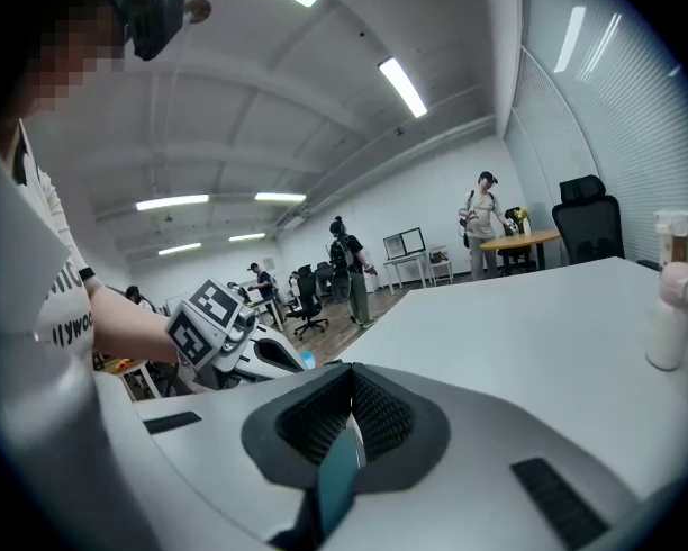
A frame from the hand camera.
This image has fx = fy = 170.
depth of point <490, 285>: 53.3 centimeters.
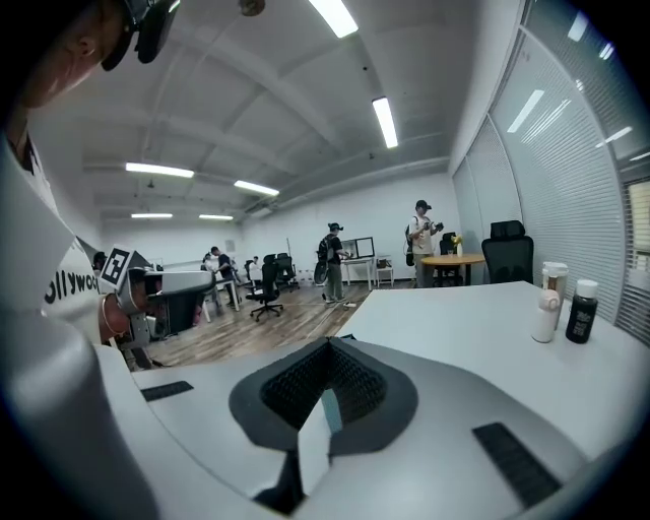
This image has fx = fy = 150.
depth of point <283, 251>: 528.0 centimeters.
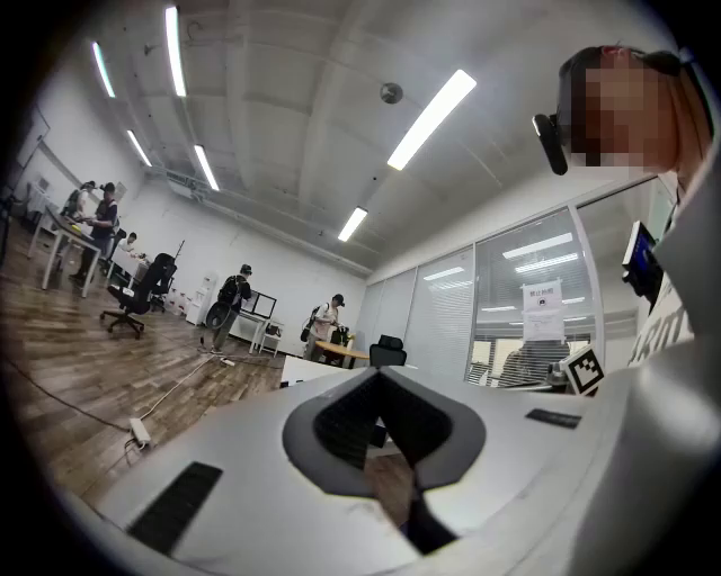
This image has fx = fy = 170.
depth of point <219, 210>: 306.7 centimeters.
